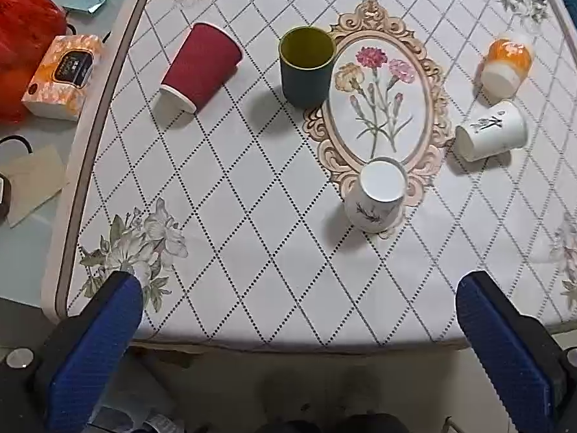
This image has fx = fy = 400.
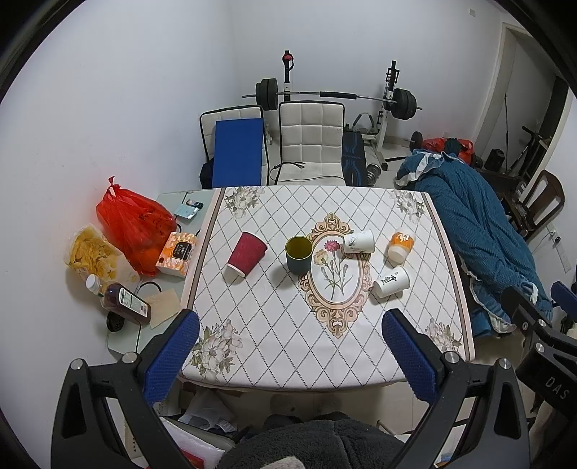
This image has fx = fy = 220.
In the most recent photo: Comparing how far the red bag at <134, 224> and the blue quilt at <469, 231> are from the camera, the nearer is the red bag.
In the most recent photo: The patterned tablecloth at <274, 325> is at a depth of 55.3 cm.
